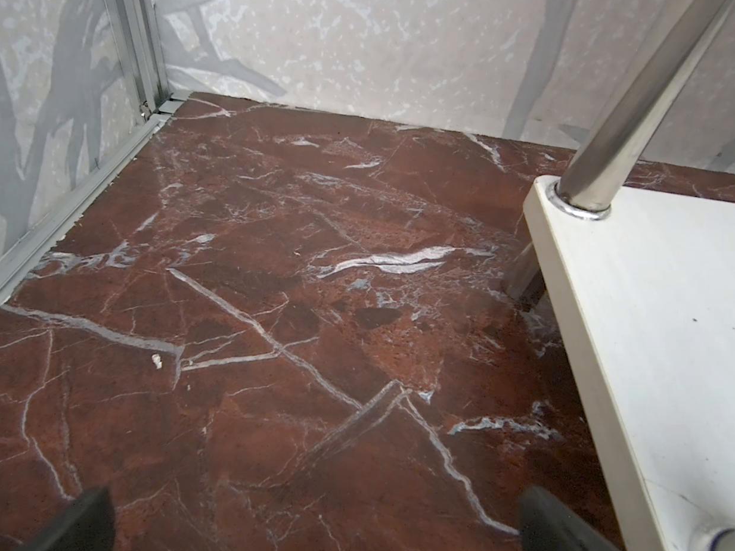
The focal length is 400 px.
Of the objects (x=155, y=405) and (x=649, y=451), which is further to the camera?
(x=155, y=405)

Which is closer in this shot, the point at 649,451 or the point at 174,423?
the point at 649,451

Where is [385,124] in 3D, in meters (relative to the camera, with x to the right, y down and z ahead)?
(0.015, -0.137, 0.399)

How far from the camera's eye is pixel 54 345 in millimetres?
191

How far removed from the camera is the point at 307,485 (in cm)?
17.0

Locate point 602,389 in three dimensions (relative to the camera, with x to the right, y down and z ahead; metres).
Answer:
(0.080, 0.037, 0.148)

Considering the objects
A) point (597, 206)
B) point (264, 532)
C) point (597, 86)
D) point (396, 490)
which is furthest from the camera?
point (597, 86)

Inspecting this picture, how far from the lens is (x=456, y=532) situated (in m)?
0.17

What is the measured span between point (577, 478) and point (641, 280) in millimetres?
87

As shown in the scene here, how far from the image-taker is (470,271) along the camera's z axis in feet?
0.91

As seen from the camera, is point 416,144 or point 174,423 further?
point 416,144

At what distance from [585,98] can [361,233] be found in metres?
0.29

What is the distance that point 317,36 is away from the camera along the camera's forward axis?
39.6 centimetres

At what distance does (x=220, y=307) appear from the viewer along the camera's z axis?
0.22 m

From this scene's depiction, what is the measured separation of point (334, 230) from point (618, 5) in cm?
31.0

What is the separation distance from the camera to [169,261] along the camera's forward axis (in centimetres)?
24.1

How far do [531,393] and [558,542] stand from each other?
5.70 inches

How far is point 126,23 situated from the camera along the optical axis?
370 millimetres

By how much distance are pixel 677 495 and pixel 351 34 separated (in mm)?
400

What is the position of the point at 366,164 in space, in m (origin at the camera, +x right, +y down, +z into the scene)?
(-0.003, -0.089, 0.349)

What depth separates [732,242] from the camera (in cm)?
21.9

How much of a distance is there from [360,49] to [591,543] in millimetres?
414

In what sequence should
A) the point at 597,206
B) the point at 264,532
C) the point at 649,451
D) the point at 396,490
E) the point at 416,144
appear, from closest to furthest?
the point at 649,451 → the point at 264,532 → the point at 396,490 → the point at 597,206 → the point at 416,144
